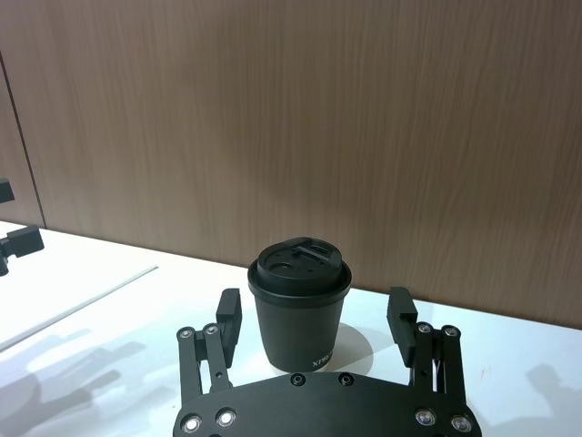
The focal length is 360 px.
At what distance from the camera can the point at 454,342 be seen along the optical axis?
0.145 m

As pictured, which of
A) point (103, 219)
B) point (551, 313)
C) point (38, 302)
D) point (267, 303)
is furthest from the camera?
point (103, 219)

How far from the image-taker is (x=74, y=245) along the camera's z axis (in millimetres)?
558

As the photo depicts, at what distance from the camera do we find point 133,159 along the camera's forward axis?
500 mm

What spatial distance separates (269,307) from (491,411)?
20.7cm

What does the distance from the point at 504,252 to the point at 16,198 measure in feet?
2.432

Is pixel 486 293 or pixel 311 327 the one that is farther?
pixel 486 293

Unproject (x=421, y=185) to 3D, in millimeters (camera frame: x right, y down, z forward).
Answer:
(141, -37, 390)

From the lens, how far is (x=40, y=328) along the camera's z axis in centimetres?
38.0

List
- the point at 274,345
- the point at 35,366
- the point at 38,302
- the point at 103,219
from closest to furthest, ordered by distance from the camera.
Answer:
the point at 274,345, the point at 35,366, the point at 38,302, the point at 103,219

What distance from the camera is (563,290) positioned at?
383mm

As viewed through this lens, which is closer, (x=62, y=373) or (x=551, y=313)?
(x=62, y=373)

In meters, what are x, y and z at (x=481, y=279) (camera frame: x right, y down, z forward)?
(0.217, 0.070, 0.407)

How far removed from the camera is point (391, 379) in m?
0.326

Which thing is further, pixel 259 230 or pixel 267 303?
pixel 259 230

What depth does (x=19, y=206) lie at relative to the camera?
2.008 ft

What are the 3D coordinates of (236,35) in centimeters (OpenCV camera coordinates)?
(-6.1, -20.3, 39.2)

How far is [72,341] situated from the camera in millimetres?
362

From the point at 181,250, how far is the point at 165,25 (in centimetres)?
29.9

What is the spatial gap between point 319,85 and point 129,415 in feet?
1.171

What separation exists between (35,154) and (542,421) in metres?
0.716

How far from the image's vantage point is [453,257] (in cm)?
40.7

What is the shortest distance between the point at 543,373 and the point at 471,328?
7.4 cm
